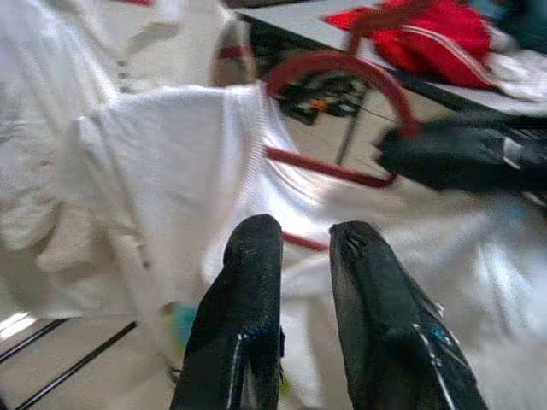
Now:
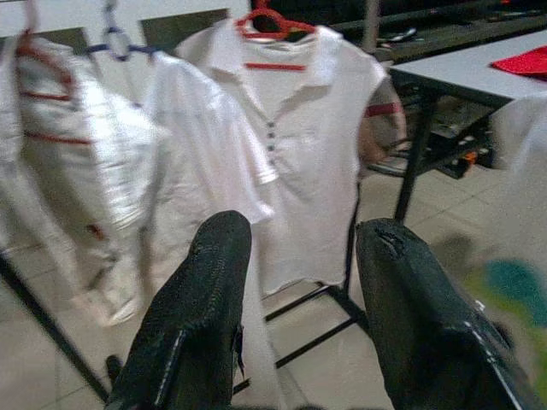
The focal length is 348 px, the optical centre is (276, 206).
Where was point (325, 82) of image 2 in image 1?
[174, 20]
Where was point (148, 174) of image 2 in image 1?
out of view
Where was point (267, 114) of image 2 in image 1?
[114, 51]
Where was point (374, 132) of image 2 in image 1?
[227, 75]
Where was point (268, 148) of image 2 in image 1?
[122, 89]
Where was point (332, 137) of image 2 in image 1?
[186, 78]
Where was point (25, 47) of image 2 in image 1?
out of view
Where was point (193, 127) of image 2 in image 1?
[27, 57]
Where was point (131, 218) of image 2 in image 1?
out of view
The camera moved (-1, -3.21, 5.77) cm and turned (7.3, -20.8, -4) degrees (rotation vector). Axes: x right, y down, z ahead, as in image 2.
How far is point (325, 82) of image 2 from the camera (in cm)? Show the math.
In image 1: (174, 20)
Lens distortion: small
Without the rotation = (174, 20) rotated by (-7.3, 20.8, 4) degrees = (316, 77)
Parallax in x = 316 - 325 = -9 px, too small to triangulate
Depth ≈ 54.5 cm
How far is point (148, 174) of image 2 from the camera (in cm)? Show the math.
In image 1: out of view, so can't triangulate
Depth ≈ 44.0 cm
